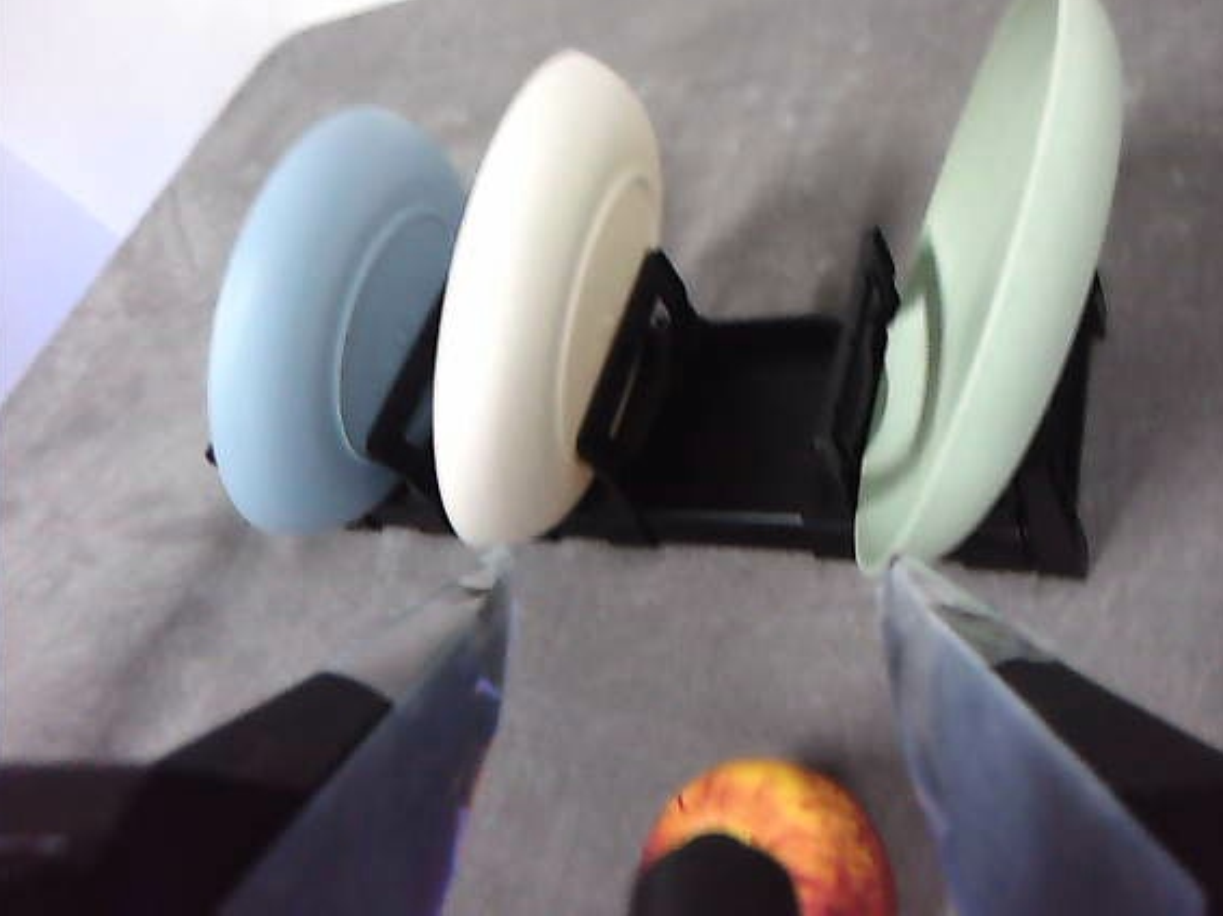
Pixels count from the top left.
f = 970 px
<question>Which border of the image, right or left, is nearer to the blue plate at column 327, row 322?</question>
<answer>left</answer>
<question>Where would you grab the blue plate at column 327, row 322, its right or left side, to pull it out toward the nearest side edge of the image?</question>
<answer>left</answer>
